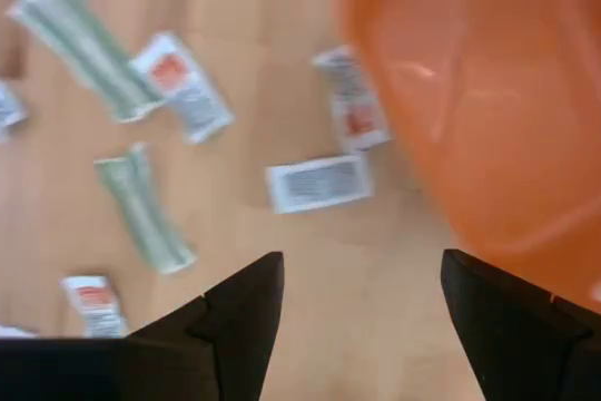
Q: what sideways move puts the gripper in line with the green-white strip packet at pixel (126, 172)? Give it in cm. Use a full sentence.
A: Measured sideways from the fingers, the position of the green-white strip packet at pixel (126, 172) is 13.9 cm left.
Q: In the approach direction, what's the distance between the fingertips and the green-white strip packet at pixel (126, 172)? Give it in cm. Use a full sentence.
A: In the gripper's forward direction, the gap from the tips to the green-white strip packet at pixel (126, 172) measures 12.5 cm.
